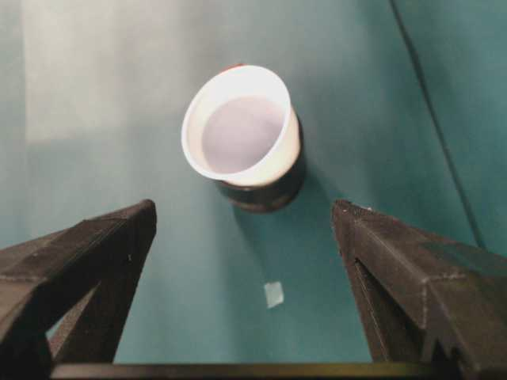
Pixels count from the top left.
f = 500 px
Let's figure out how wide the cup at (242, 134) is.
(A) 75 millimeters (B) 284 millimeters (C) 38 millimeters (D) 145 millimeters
A
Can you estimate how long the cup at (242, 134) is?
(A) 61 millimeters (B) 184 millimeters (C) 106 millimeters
C
